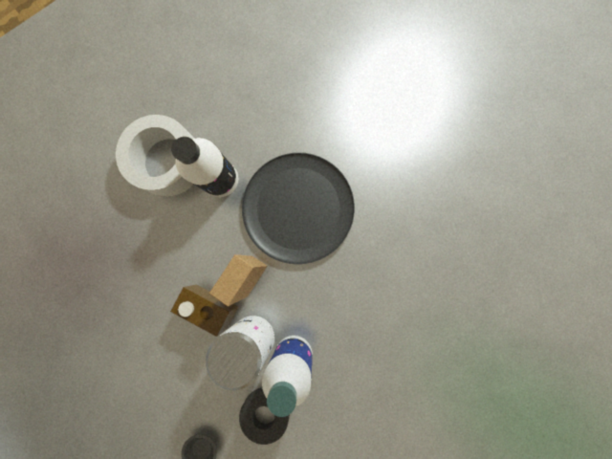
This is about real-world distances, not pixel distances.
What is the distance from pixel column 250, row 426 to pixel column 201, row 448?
8.7 cm
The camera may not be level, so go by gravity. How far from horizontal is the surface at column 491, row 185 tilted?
0 deg
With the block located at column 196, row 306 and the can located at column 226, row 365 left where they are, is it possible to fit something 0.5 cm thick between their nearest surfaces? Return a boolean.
true
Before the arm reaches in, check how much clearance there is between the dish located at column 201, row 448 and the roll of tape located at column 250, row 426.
4.5 cm
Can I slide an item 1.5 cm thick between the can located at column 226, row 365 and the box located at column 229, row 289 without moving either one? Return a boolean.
true
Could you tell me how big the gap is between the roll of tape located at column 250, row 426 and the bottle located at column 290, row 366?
2.8 cm
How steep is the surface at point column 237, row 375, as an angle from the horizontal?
0 deg
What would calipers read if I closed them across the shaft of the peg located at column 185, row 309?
1.9 cm
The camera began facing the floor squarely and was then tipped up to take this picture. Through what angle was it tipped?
6 deg
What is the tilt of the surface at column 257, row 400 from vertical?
89 deg
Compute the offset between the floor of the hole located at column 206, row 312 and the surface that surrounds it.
0.9 cm
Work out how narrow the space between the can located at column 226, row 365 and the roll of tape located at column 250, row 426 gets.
4.1 cm
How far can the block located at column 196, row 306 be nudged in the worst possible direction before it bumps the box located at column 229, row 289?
2.1 cm
